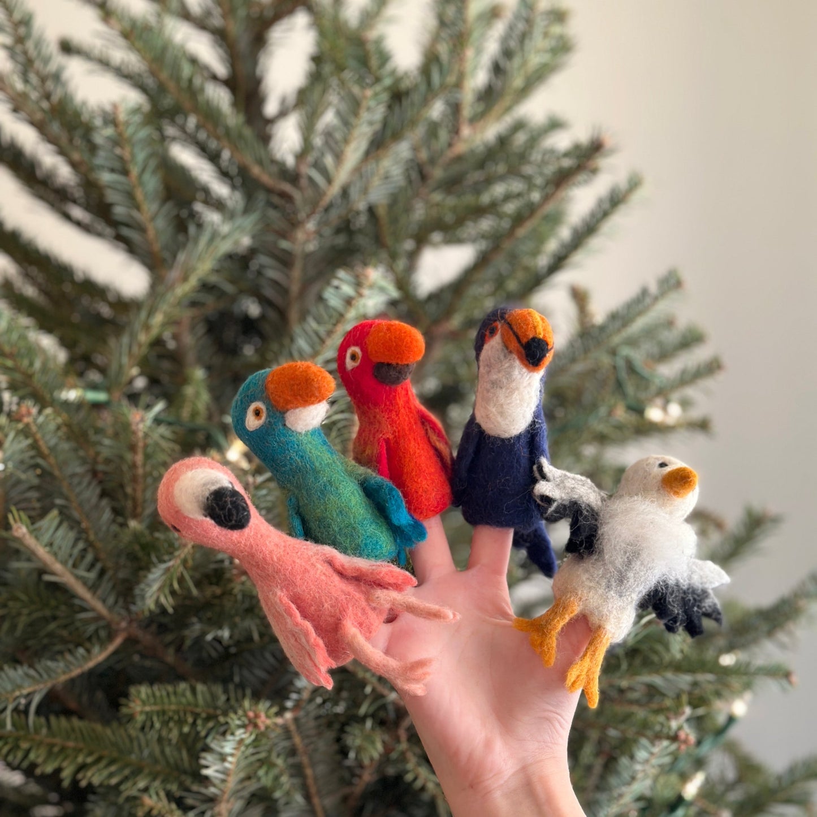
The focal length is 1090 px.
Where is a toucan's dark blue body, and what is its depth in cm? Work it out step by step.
Position in the image: (503, 476)
Endpoints: (484, 322), (545, 574)
Size in pixels = √((545 − 484)² + (574 − 322)²) = 259 px
Actual size ≈ 11.4 cm
Depth = focal length × actual size / size in pixels = 1090 × 11.4 / 259 = 48.0 cm
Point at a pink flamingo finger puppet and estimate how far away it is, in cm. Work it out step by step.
Position in the image: (298, 579)
Endpoints: (163, 476), (426, 677)
Size in pixels = √((426 − 163)² + (677 − 476)²) = 331 px
Actual size ≈ 13.6 cm
Depth = focal length × actual size / size in pixels = 1090 × 13.6 / 331 = 44.8 cm
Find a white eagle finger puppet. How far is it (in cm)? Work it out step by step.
Position in the image: (622, 561)
Endpoints: (575, 691), (661, 456)
Size in pixels = √((661 − 575)² + (691 − 456)²) = 250 px
Actual size ≈ 10.6 cm
Depth = focal length × actual size / size in pixels = 1090 × 10.6 / 250 = 46.2 cm
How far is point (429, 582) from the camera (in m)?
0.500
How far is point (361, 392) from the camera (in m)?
0.479
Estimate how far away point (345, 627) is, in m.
0.448
